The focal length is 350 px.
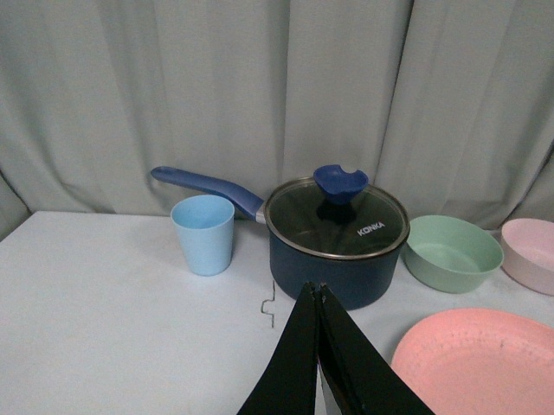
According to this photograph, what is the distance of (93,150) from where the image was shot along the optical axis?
461mm

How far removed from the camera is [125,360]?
35.0cm

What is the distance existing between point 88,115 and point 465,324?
0.498 meters

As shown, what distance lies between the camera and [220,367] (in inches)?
13.42

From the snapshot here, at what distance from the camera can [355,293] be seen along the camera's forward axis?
385 millimetres

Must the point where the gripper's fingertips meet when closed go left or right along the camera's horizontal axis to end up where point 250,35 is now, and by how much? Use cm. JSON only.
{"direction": "left", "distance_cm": 3.7}

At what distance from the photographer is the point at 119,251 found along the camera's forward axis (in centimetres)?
49.2

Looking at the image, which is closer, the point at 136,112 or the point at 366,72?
the point at 366,72

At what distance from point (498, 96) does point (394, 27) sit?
6.37 inches

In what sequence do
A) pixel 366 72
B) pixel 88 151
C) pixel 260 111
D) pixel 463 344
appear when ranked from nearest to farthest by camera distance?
1. pixel 463 344
2. pixel 366 72
3. pixel 260 111
4. pixel 88 151

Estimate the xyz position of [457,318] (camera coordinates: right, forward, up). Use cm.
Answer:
(18.9, 35.9, -11.1)

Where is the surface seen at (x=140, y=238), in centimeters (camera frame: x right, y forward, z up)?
(-20.5, 51.8, -3.9)

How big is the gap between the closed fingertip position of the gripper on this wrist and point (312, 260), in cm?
26.1

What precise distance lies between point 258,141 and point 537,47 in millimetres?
332

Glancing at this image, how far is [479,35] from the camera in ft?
1.169

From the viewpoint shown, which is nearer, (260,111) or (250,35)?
(250,35)

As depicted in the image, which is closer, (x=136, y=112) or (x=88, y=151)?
(x=136, y=112)

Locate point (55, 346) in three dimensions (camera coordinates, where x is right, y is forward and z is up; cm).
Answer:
(-23.5, 36.4, -14.2)

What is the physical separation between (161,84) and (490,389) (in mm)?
475

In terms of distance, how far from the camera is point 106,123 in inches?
17.04

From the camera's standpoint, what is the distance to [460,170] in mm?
475

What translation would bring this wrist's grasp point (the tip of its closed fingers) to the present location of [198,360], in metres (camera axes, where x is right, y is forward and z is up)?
(-0.088, 0.246, -0.129)

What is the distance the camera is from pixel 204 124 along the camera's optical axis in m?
0.434

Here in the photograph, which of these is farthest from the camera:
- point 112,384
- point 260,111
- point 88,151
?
point 88,151

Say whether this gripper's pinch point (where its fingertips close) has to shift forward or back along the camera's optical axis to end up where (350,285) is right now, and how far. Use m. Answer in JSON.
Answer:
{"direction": "forward", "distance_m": 0.273}

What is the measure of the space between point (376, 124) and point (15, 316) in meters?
0.484

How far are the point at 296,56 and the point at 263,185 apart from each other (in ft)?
0.586
